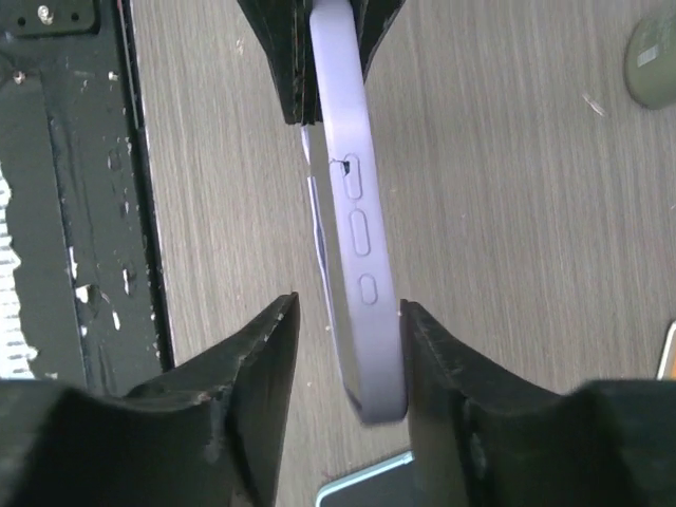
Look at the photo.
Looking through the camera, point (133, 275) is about 37.7 centimetres away.
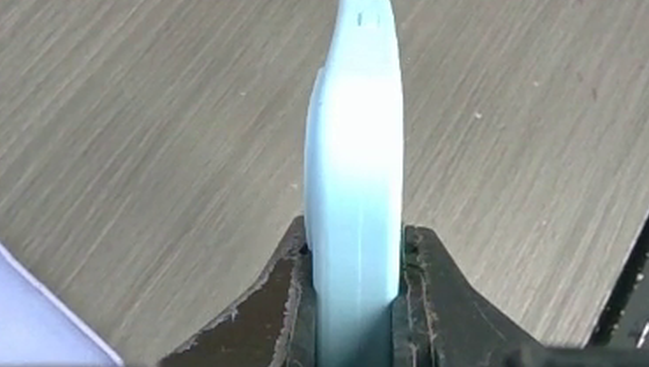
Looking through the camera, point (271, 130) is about 44.5 centimetres away.
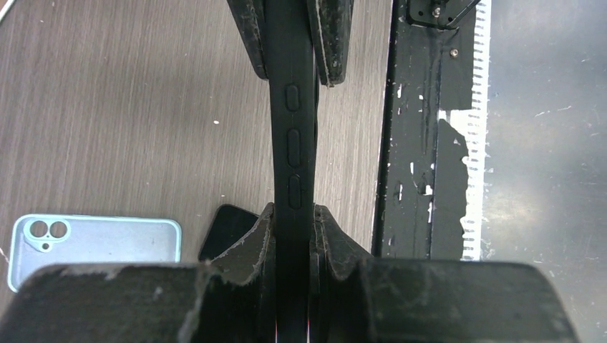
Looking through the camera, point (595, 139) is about 41.3 centimetres away.
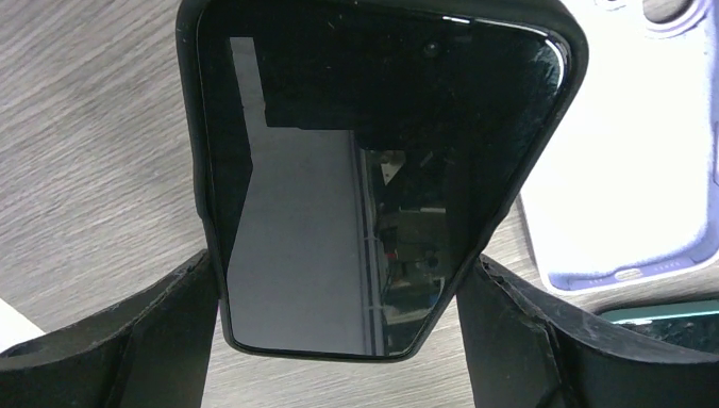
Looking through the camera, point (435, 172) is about 10.2 centimetres away.
